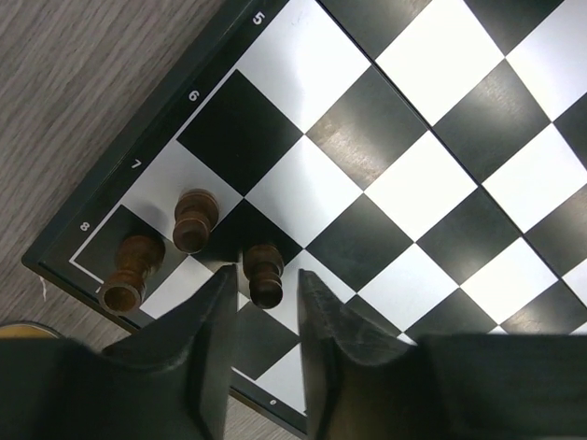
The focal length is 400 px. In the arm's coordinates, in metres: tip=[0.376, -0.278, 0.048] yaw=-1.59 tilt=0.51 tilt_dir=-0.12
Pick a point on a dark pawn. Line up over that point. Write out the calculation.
Dark pawn: at (262, 262)
Going straight down, the gripper lands at: (263, 274)
Gap right in the image ≈ 0.000 m
Gap up in the image ≈ 0.005 m
Image right, in the arm's axes = (cos(yaw), sin(yaw)) = (cos(-1.59), sin(-1.59)) = (-0.019, -1.000)
Image up, in the arm's axes = (-sin(yaw), cos(yaw)) = (1.000, -0.019)
Move = gap right × image right + gap up × image up = 0.000 × (-0.019, -1.000) + 0.005 × (1.000, -0.019) = (0.005, 0.000) m
New position = tip + move = (0.376, -0.278) + (0.005, 0.000) = (0.381, -0.278) m
Distance to move = √(0.005² + 0.000²) = 0.005 m
Lined up before the move (within 0.02 m)? 0.005 < 0.02, so yes
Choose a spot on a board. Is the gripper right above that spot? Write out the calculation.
Board: at (419, 139)
Going straight down, the gripper lands at: (263, 274)
Gap right in the image ≈ 0.057 m
Gap up in the image ≈ 0.048 m
Image right, in the arm's axes = (cos(yaw), sin(yaw)) = (cos(-1.59), sin(-1.59)) = (-0.019, -1.000)
Image up, in the arm's axes = (-sin(yaw), cos(yaw)) = (1.000, -0.019)
Move = gap right × image right + gap up × image up = 0.057 × (-0.019, -1.000) + 0.048 × (1.000, -0.019) = (0.047, -0.058) m
New position = tip + move = (0.376, -0.278) + (0.047, -0.058) = (0.423, -0.336) m
Distance to move = √(0.047² + (-0.058)²) = 0.075 m
Lined up (within 0.02 m)? 0.075 ≥ 0.02, so no
